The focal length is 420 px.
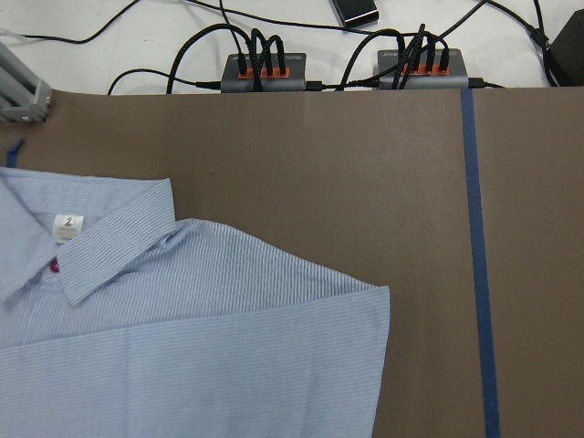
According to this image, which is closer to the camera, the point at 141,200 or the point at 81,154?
the point at 141,200

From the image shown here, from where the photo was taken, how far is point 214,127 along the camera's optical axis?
377 millimetres

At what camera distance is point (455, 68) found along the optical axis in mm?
460

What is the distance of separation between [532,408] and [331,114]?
270 mm

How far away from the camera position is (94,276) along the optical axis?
0.335 metres

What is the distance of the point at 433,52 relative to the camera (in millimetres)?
441

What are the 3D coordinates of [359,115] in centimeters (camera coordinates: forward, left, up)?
(36.9, -5.8, 9.0)

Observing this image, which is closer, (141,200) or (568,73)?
(141,200)

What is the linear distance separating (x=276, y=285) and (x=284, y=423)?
98 millimetres

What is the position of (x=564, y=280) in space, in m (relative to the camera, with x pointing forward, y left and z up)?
(0.311, -0.201, -0.047)

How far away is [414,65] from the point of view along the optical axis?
0.443 metres

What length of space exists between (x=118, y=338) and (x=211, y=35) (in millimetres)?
390

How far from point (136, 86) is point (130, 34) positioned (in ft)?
0.272

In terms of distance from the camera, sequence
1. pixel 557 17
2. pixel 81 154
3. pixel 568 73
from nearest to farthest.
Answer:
1. pixel 81 154
2. pixel 568 73
3. pixel 557 17

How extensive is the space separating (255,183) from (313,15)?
0.960ft

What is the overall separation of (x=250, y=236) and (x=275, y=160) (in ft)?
0.233

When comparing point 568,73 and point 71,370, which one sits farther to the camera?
point 568,73

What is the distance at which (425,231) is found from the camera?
0.332 m

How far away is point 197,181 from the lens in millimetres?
362

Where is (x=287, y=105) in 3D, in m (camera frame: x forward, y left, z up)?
(0.378, 0.005, 0.101)

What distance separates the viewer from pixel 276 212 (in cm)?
34.8

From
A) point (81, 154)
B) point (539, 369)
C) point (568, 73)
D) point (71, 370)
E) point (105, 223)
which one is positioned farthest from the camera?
point (568, 73)

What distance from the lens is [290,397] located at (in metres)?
0.300
